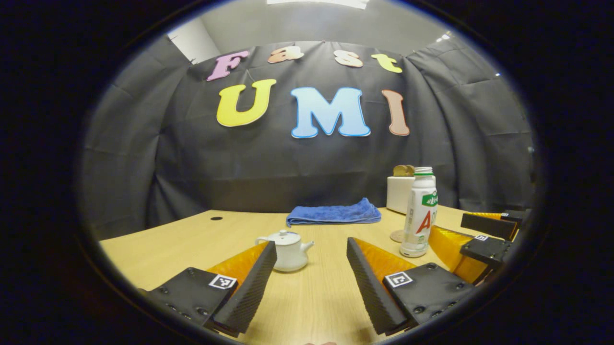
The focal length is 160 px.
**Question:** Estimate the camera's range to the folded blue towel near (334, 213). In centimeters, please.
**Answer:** Around 56.1 cm.

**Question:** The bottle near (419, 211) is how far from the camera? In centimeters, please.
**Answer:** The bottle near (419, 211) sits about 22.3 cm away.

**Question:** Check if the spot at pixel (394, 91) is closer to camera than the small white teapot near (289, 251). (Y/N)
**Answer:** N

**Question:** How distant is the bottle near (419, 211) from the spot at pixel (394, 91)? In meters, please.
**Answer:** It comes to 0.882 m.

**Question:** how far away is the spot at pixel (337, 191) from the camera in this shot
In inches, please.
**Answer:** Approximately 27.7 in.

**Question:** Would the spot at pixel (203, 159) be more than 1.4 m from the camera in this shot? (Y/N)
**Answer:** N

